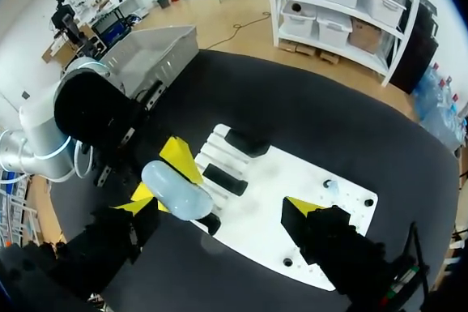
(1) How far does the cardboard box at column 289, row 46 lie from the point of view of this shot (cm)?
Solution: 138.4 centimeters
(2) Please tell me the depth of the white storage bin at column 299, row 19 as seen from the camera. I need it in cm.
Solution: 106.0 centimeters
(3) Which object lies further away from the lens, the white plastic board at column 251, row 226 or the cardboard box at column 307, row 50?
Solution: The cardboard box
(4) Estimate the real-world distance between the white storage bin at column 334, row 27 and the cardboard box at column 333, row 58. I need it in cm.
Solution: 31.6 centimeters
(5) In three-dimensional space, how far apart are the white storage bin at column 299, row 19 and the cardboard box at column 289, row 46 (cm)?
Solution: 34.2 centimeters
